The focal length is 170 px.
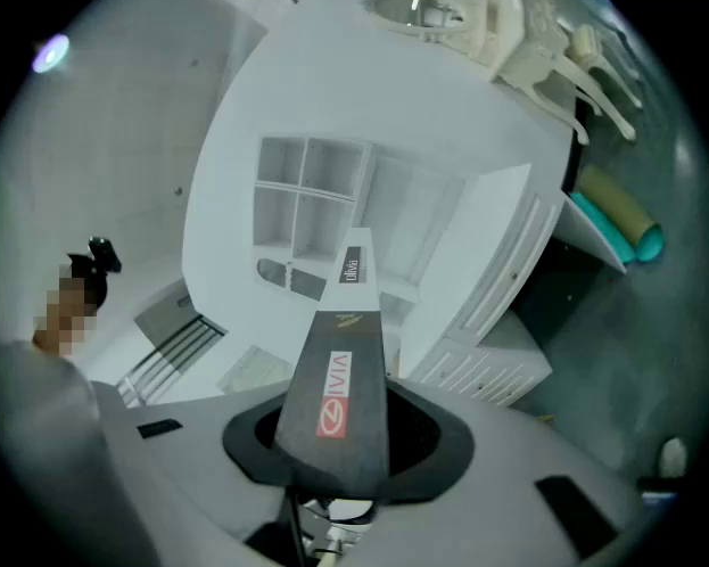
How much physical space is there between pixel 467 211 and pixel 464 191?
18.2cm

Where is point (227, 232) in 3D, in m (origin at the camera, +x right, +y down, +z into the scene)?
(-1.188, -0.480, 1.352)

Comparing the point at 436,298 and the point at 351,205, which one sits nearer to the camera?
the point at 436,298

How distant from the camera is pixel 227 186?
1131 millimetres

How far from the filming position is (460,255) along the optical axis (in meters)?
0.65

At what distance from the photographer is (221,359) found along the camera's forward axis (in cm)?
180.7

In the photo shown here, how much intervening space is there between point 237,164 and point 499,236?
5.466 ft

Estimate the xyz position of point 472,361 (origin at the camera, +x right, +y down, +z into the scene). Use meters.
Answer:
(0.497, 0.324, 0.600)

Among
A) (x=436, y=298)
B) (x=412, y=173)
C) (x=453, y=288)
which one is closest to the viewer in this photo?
(x=453, y=288)

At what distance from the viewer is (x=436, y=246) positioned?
100.2 centimetres

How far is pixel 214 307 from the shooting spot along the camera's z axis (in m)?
2.03

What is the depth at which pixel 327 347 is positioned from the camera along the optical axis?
0.08 m

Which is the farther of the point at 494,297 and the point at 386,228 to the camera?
the point at 386,228

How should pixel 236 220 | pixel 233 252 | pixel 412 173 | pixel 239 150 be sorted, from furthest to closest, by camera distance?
1. pixel 233 252
2. pixel 236 220
3. pixel 239 150
4. pixel 412 173

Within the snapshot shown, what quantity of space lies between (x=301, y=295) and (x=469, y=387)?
44.33 inches

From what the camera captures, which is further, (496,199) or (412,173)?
(412,173)

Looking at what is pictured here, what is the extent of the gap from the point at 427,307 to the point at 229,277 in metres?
1.91

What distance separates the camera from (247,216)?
1223mm

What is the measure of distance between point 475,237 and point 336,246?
0.84 meters

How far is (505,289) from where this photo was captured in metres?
0.43

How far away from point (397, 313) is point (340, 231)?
0.72 meters

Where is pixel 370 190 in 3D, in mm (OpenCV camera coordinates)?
(97, -561, 964)

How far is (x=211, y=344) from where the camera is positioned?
209.1 centimetres
